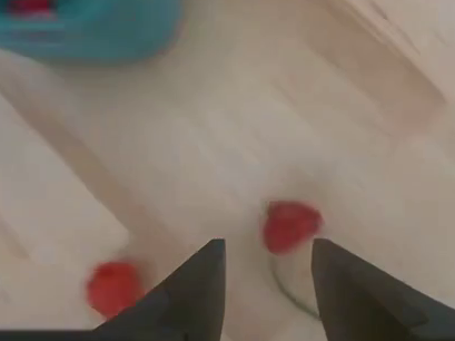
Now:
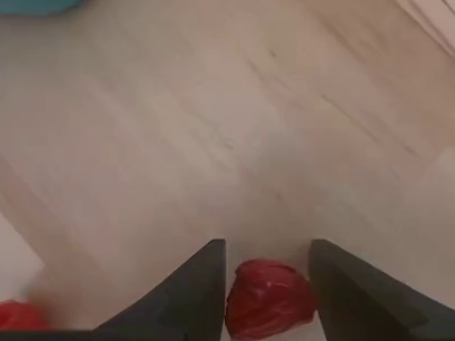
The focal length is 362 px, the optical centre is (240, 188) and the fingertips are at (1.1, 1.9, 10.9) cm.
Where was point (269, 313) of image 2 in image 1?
[297, 230]
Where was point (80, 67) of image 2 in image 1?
[159, 95]
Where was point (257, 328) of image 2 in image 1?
[289, 244]
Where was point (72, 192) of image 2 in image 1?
[153, 180]
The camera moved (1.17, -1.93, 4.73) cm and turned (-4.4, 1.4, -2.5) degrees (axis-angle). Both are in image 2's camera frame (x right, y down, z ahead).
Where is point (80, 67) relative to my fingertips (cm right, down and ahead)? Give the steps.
Match in image 1: (159, 95)
Lens distortion: small
Corrected for the turn = (159, 95) rotated by (4.4, -1.4, 2.5) degrees = (153, 60)
Shift in x = 153 − 80 = 73 px
Pixels from centre = 153 − 240 = -87 px
Depth = (focal length × move right − pixels from centre × move ahead) / shift = (362 × 1.17 − (-87) × 4.73) / 73 = (423.54 − (-411.51)) / 73 = 835.05 / 73 = 11.4 cm
Right of the camera = (x − centre x) × depth / focal length = (80 − 240) × 11.4 / 362 = -5.0 cm
Down from the camera = (y − centre y) × depth / focal length = (67 − 188) × 11.4 / 362 = -3.8 cm
Offset = (right, down, depth) − fingertips = (-5.0, -3.8, 11.4) − (1.1, 1.9, 10.9) = (-6.1, -5.7, 0.5) cm
Between the fingers? no
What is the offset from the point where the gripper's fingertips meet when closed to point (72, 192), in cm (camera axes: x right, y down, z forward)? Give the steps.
Match in image 1: (153, 180)
Lens distortion: small
Corrected for the turn = (153, 180) rotated by (4.4, -1.4, 2.5) degrees = (144, 148)
Shift in x = 144 − 72 = 72 px
Pixels from centre = 144 − 240 = -96 px
Depth = (focal length × move right − pixels from centre × move ahead) / shift = (362 × 1.17 − (-96) × 4.73) / 72 = (423.54 − (-454.08)) / 72 = 877.62 / 72 = 12.2 cm
Right of the camera = (x − centre x) × depth / focal length = (72 − 240) × 12.2 / 362 = -5.7 cm
Down from the camera = (y − centre y) × depth / focal length = (192 − 188) × 12.2 / 362 = 0.1 cm
Offset = (right, down, depth) − fingertips = (-5.7, 0.1, 12.2) − (1.1, 1.9, 10.9) = (-6.8, -1.8, 1.3) cm
Between the fingers? no
